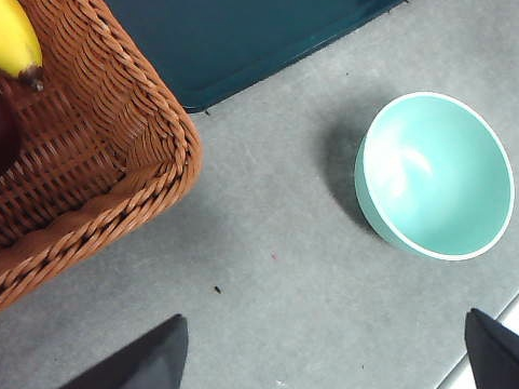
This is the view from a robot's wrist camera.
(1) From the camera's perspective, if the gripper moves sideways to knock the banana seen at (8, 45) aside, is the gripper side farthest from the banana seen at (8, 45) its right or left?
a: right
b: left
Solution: a
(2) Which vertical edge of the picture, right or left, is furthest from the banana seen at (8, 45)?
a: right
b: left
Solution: a
